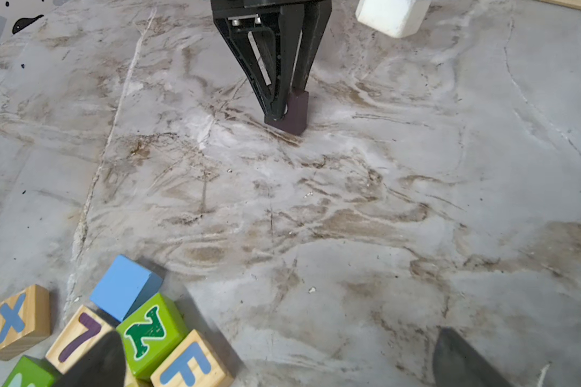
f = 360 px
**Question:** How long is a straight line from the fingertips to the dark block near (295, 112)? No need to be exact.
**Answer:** 0.18 metres

